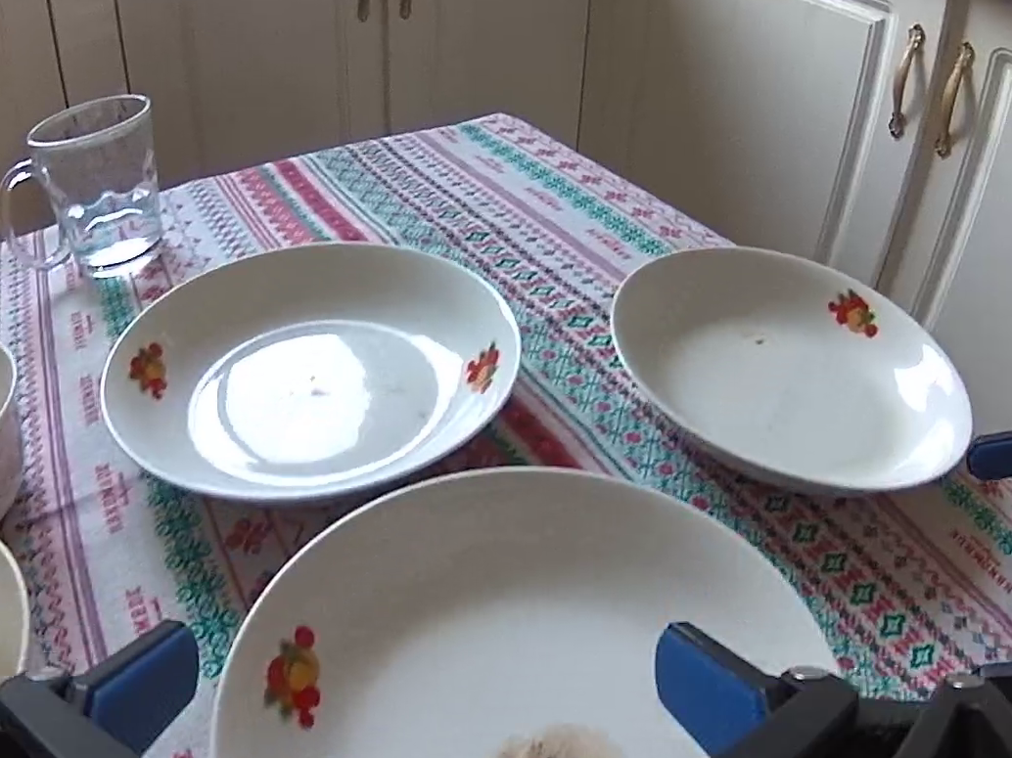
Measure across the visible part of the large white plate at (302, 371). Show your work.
True span: about 17.5 cm
Edges: (104, 408), (518, 336)
Span in pixels = sqrt((518 - 104)^2 + (408 - 336)^2) = 420 px
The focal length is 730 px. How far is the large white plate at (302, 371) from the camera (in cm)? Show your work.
Distance from the camera = focal length * true span / span in pixels = 730 * 17.5 / 420 = 30.4 cm
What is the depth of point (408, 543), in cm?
23.7
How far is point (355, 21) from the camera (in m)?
0.899
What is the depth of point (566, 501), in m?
0.243
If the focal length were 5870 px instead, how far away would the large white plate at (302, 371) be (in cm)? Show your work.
Distance from the camera = focal length * true span / span in pixels = 5870 * 17.5 / 420 = 244.6 cm
